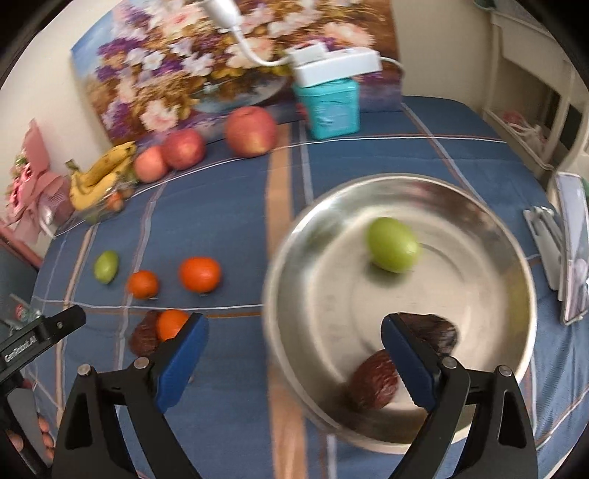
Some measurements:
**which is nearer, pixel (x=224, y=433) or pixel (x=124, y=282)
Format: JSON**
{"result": "pixel (x=224, y=433)"}

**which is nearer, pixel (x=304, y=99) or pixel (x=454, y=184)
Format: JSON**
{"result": "pixel (x=454, y=184)"}

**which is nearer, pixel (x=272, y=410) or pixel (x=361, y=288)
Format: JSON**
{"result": "pixel (x=272, y=410)"}

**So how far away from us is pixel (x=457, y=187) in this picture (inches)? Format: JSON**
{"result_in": 6.9}

